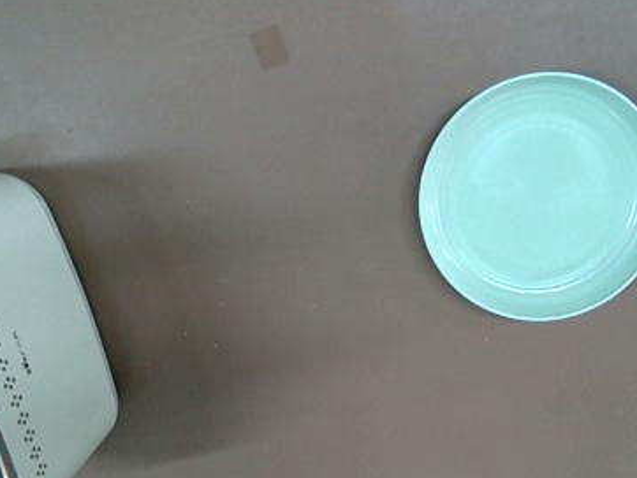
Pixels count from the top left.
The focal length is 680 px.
Input: Report the depth value at the surface at <282, 464>. Tell me briefly.
Output: Somewhere near 62.6 centimeters.
Input: If I drew a straight line from the surface at <275, 406> to the surface at <602, 364>, how long would it be? Answer in a sentence.
Output: They're about 29.2 centimeters apart.
Input: The surface at <55, 185> — depth? Tell me briefly.
Output: Approximately 59.0 centimeters.
